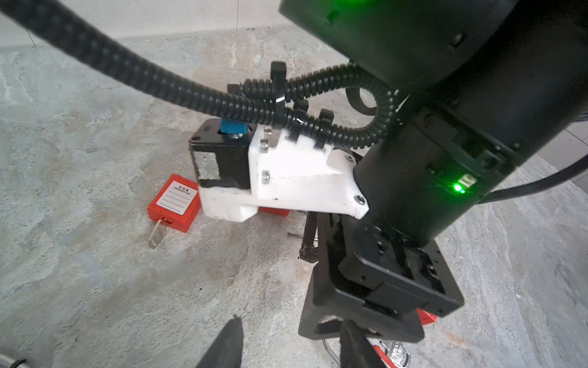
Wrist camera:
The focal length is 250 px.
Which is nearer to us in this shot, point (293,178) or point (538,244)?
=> Point (293,178).
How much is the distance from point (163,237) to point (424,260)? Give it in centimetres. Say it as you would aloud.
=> Twenty-two centimetres.
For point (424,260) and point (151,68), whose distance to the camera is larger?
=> Point (424,260).
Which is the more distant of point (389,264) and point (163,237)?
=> Point (163,237).
